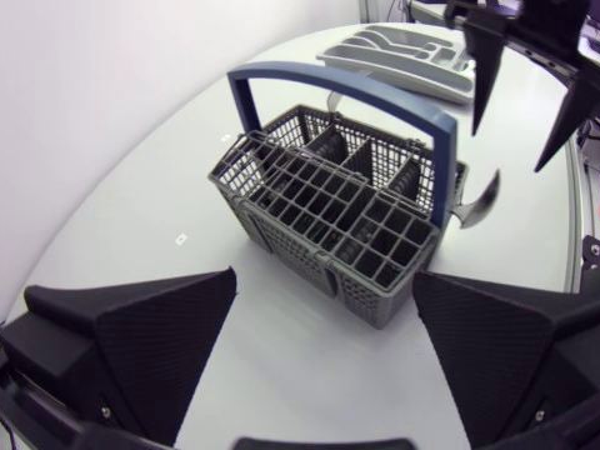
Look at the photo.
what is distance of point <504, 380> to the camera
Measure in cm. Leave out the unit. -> 4.3
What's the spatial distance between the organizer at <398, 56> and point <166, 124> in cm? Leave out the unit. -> 58.5
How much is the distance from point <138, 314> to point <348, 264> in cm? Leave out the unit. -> 17.2
